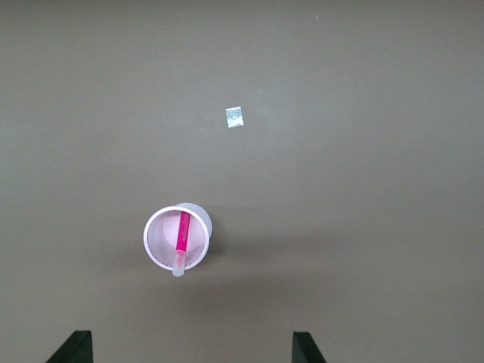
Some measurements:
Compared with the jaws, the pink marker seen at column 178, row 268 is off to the left.
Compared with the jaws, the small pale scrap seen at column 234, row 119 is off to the right.
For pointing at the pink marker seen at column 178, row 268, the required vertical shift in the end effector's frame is down.
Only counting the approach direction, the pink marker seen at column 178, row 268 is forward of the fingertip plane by 28 centimeters.
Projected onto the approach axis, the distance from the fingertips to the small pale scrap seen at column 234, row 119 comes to 38 centimeters.
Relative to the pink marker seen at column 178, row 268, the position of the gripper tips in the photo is lower.
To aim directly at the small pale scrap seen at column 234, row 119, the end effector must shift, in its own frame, up.
